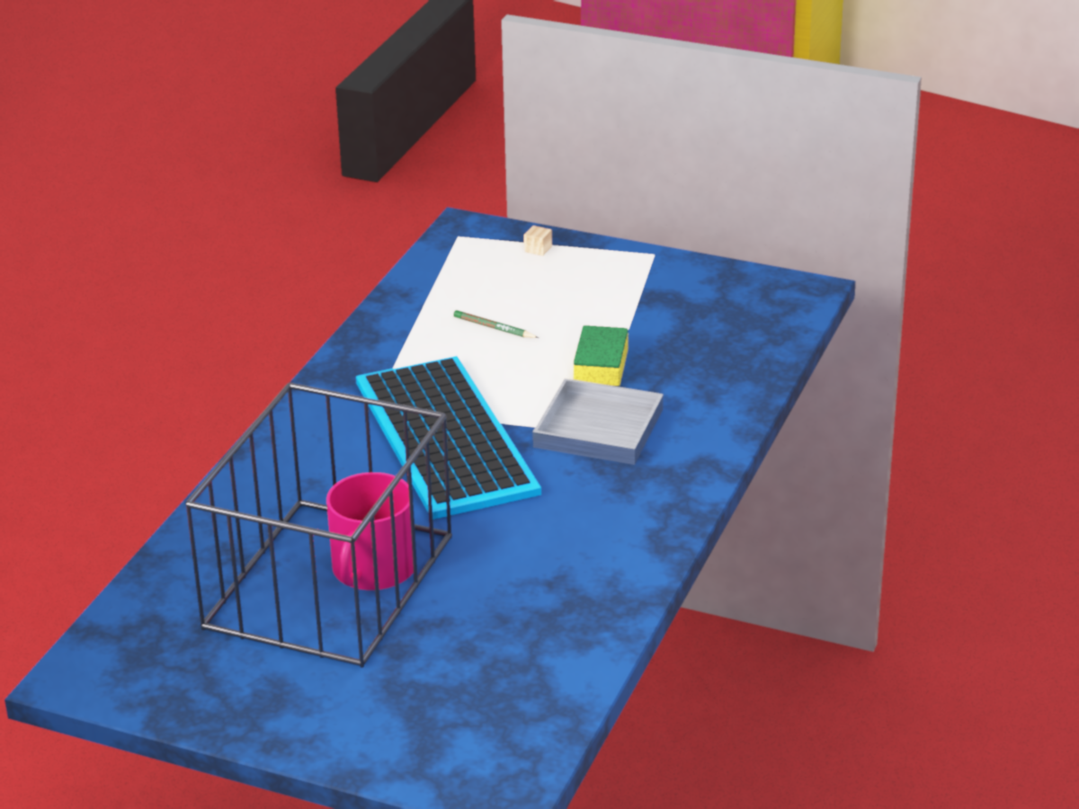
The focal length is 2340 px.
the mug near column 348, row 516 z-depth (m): 2.56
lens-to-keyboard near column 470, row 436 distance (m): 2.73
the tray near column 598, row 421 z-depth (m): 2.78
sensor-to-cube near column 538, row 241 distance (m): 3.10
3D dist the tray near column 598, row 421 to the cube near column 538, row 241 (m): 0.41
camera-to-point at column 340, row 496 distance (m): 2.54
